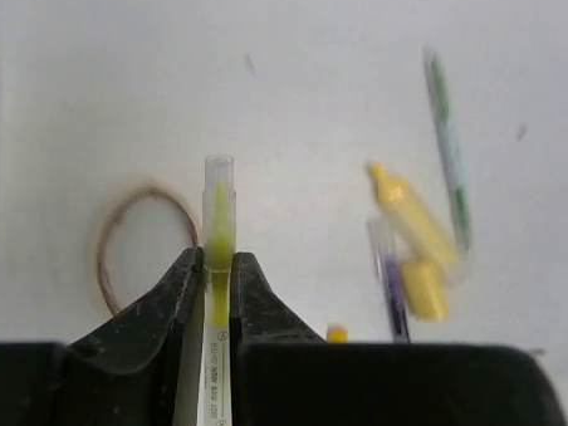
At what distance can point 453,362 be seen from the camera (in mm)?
35

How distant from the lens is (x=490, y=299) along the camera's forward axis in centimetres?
37.7

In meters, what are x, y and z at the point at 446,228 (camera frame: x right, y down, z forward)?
(0.118, 0.011, 0.371)

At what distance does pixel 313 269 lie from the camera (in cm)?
35.2

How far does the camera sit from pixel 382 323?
0.36 metres

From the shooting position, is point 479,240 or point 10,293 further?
point 479,240

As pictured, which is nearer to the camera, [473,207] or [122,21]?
[122,21]

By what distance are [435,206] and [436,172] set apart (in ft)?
0.08

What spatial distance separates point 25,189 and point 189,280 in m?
0.25

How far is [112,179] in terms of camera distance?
0.33m

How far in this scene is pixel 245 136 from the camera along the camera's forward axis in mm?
343

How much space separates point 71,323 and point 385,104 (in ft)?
0.88

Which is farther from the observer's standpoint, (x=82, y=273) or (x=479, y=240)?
(x=479, y=240)

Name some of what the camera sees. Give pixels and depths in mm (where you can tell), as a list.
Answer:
- green pen (450, 152): 371 mm
- thin yellow pen (218, 215): 154 mm
- yellow marker (410, 234): 354 mm
- tan ring (113, 243)

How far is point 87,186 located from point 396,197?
8.36 inches

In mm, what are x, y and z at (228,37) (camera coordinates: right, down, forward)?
(-39, -123, 341)

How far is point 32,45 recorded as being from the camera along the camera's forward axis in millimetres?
316

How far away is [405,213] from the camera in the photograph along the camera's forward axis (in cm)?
35.2
